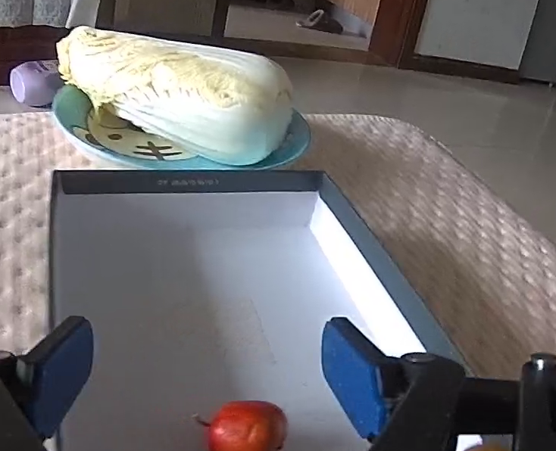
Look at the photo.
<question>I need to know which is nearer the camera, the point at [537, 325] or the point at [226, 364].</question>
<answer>the point at [226, 364]</answer>
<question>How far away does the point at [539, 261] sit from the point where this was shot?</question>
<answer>0.416 m</answer>
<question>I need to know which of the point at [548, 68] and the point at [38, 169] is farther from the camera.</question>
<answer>the point at [548, 68]</answer>
